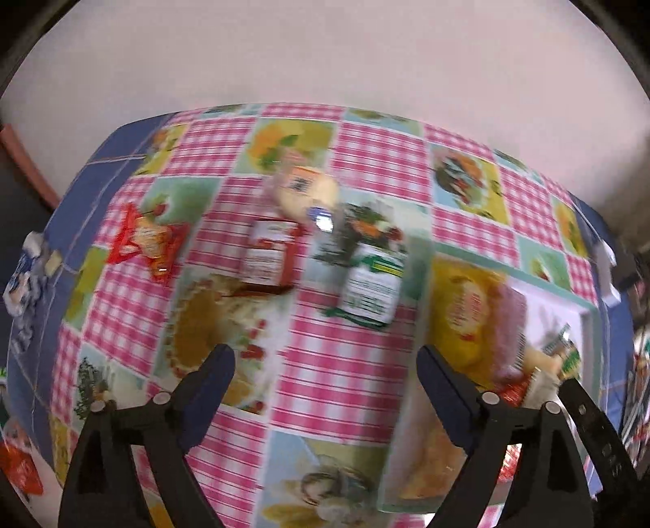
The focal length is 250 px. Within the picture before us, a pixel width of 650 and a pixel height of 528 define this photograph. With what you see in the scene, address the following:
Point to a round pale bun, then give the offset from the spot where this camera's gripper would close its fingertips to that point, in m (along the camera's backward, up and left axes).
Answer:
[305, 189], offset (-0.076, 0.112, 0.016)

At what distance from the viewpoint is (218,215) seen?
24.8 centimetres

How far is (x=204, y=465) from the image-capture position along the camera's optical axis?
0.151 m

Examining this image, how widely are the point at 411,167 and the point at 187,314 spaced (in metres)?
0.299

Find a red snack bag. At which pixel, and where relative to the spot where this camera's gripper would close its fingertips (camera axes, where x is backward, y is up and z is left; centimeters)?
[144, 242], offset (-5.4, 6.9, 16.4)

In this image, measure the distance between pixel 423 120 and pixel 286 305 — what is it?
0.341 m

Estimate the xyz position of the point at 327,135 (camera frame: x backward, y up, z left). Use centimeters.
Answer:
(-29.1, 19.0, -0.5)

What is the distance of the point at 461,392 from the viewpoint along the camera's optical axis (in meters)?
0.072

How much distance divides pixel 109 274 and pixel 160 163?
186mm

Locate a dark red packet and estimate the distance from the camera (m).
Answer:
(268,256), 0.200 m

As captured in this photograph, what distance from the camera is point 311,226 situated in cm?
21.9

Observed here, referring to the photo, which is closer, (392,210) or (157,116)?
(392,210)

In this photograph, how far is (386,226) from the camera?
24.3cm

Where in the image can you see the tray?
(585, 309)

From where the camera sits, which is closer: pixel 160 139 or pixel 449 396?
pixel 449 396

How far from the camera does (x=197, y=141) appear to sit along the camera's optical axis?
29.8 cm

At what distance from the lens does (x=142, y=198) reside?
0.263 metres

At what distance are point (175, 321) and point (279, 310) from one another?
0.102 meters

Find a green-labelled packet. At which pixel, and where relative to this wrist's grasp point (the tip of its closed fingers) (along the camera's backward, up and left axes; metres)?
[372,284], offset (-0.062, 0.030, -0.038)

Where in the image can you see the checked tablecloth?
(337,366)

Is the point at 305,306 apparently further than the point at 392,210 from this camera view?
No

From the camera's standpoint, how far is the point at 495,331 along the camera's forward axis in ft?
0.549

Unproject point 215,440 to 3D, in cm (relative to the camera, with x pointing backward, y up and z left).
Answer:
(-16.2, -13.4, 9.0)
